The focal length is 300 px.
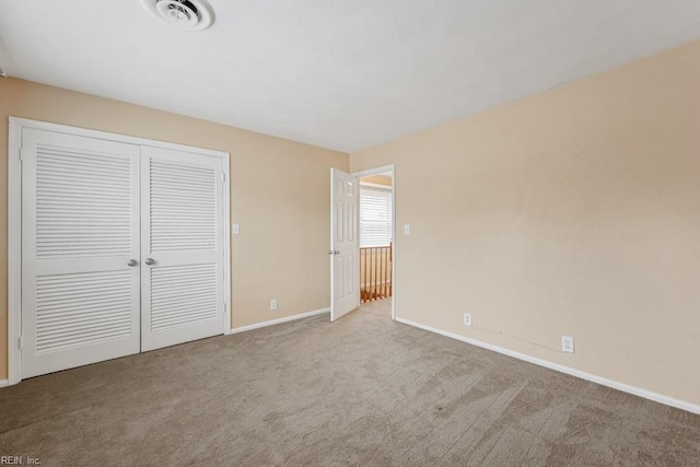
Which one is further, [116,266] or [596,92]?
[116,266]

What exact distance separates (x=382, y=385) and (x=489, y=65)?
2.51 meters

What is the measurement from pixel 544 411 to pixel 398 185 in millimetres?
2654

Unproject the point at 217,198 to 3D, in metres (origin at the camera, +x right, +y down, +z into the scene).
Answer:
(-1.47, -0.39, 3.27)

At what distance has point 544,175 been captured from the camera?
255cm

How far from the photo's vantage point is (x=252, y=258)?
3.55 m

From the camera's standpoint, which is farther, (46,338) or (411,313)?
(411,313)

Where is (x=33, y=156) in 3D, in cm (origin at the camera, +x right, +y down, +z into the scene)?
(-253, -61, 236)

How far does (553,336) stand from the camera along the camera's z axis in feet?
8.23

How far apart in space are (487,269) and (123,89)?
365 centimetres

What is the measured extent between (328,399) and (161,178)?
2.57 metres

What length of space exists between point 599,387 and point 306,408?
7.12ft

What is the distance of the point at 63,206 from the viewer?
2.48m

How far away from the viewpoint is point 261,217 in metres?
3.62

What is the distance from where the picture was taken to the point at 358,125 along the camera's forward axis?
3.33 metres

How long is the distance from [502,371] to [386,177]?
4330 millimetres

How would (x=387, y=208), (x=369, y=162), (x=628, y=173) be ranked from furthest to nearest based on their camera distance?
1. (x=387, y=208)
2. (x=369, y=162)
3. (x=628, y=173)

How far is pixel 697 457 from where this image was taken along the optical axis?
60.9 inches

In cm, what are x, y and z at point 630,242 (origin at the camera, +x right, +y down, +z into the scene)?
(202, 6, 213)

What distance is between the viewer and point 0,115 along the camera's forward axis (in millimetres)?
2256

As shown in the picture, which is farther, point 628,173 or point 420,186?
point 420,186

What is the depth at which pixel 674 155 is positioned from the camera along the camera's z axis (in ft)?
6.45

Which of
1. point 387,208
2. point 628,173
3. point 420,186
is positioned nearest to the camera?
point 628,173
